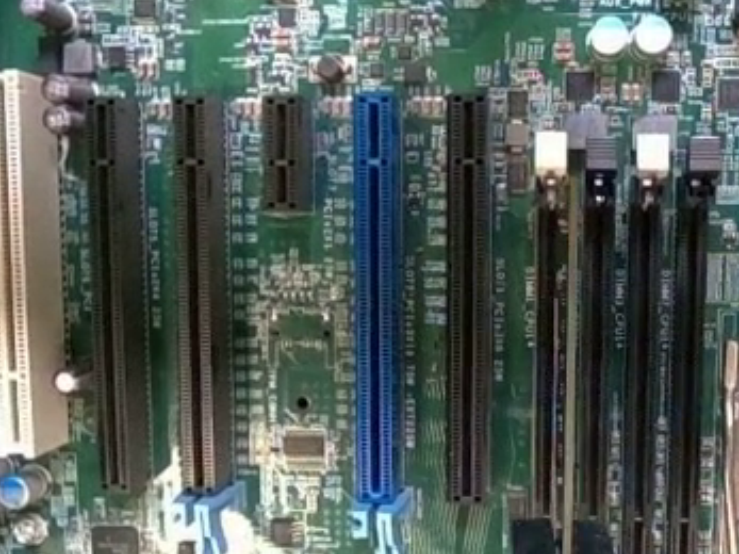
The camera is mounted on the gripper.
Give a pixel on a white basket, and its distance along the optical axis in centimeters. I'd need a view that shows the white basket, and this one doesn't.
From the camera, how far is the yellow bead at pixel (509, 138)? This image doesn't seem to have a yellow bead in it.
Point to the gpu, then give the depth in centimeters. No gpu in view, so I can't say.
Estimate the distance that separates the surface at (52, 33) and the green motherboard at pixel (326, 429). about 11.1 cm
